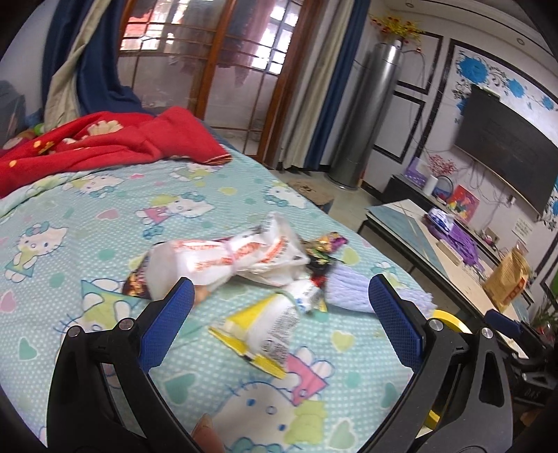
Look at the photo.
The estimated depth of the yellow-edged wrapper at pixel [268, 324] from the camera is 0.161 m.
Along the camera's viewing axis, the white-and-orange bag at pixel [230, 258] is 0.181 m out.
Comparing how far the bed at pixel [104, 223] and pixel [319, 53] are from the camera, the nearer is the bed at pixel [104, 223].
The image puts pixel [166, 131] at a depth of 0.404 m.
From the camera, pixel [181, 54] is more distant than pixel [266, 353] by 0.982 m.
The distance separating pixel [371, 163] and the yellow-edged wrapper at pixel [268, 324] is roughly 2.623 m.
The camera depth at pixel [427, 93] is 1.630 m.
